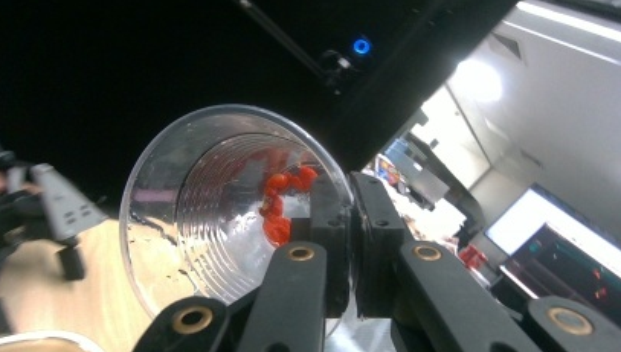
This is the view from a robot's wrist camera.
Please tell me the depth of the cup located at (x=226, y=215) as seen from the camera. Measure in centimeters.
Looks like 16.7cm.
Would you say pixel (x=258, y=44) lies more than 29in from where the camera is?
Yep.
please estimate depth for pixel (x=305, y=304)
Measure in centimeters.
It's roughly 5.6cm from the lens.
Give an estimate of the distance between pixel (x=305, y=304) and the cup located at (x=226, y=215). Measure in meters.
Estimated: 0.118m.
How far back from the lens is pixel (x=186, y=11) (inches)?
That's 41.9in.
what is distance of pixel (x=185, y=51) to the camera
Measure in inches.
44.6in.
